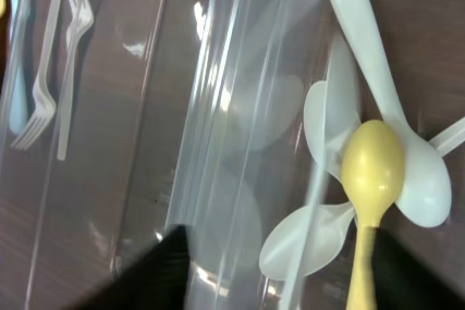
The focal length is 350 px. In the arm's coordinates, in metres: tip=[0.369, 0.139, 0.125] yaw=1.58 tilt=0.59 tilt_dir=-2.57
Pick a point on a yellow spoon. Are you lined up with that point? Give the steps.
Yellow spoon: at (374, 156)
Where the gripper would land: (342, 189)
Offset right in the picture ≈ 0.016 m
Offset up in the picture ≈ 0.019 m
Picture right, in the arm's axes = (cos(yaw), sin(yaw)) = (cos(1.58), sin(1.58)) = (-0.009, 1.000)
Picture up, in the arm's axes = (-sin(yaw), cos(yaw)) = (-1.000, -0.009)
Move = offset right × picture right + offset up × picture up = 0.016 × (-0.009, 1.000) + 0.019 × (-1.000, -0.009) = (-0.019, 0.016) m
New position = tip + move = (0.369, 0.139) + (-0.019, 0.016) = (0.350, 0.155) m
Distance to move = √((-0.019)² + 0.016²) = 0.025 m
Lined up (within 0.02 m)? 0.025 ≥ 0.02, so no
